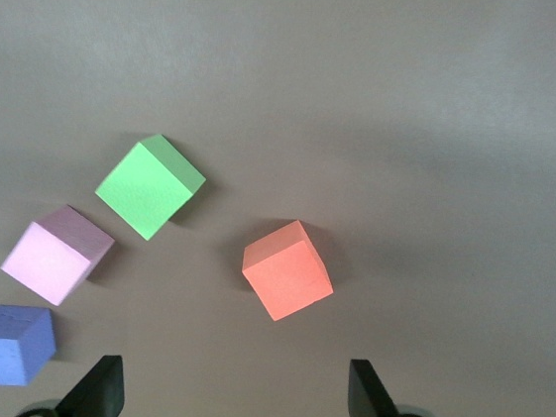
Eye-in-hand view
- Along the approach vector, what's the offset from the TCP to the orange block located at (282, 265) in meters? Number only.
= 0.178
- Say how the jaws should travel, in their own frame, to arrive at the pink block located at (62, 246). Measure in meters. Number only. Positive means right and down and forward.
= (-0.167, -0.035, 0.181)
- Camera view: the light blue cube left or right of the gripper?
= left
- Along the gripper's pointing direction, would the light blue cube lie beyond a 0.5 m advance?
= Nope.
- Does the direction the gripper faces take it within 0.02 m of the orange block located at (282, 265)?
= Nope.
- Quick one: gripper-relative move to the green block located at (153, 181), all three components in meters? Number only. Count right and down and forward as positive.
= (-0.079, -0.091, 0.162)
